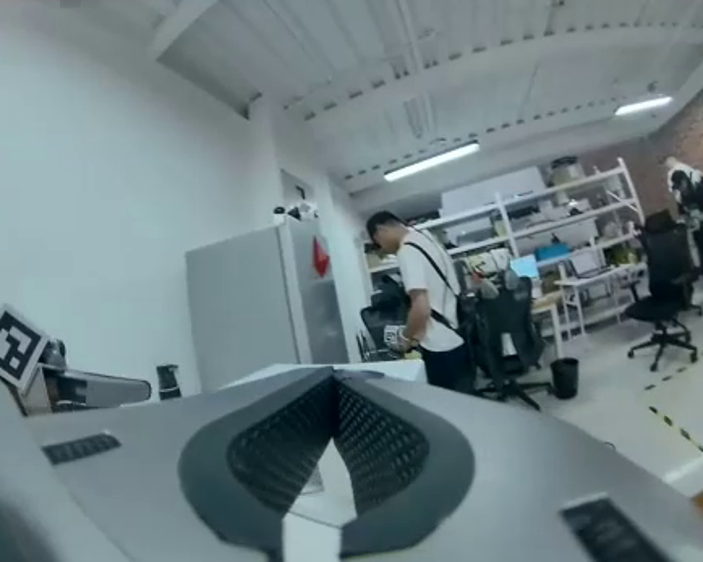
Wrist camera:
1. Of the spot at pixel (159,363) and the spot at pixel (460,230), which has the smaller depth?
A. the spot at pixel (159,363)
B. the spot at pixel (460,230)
A
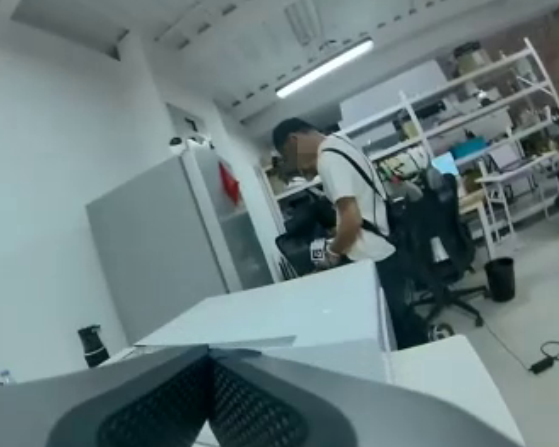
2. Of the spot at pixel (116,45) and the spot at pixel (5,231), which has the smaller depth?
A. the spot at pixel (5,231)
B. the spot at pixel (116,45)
A
